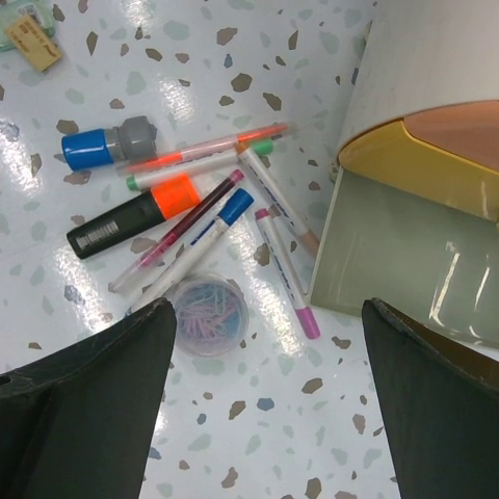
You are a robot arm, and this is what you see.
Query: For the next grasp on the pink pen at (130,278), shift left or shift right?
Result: left
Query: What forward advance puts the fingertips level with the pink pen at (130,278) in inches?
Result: 4.6
